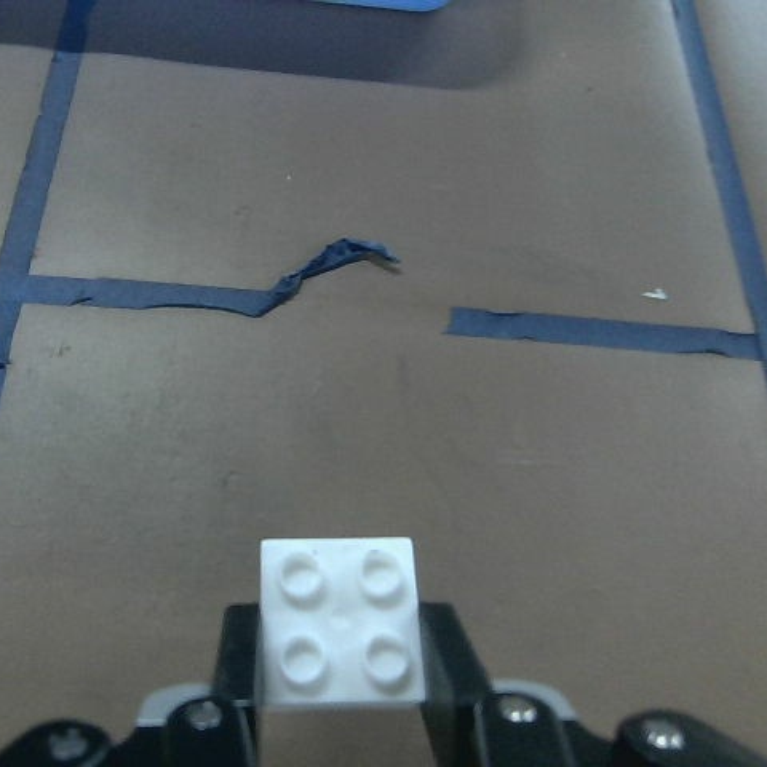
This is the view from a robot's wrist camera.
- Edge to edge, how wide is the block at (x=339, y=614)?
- 3.0 centimeters.
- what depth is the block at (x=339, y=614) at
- 14.4 centimeters.
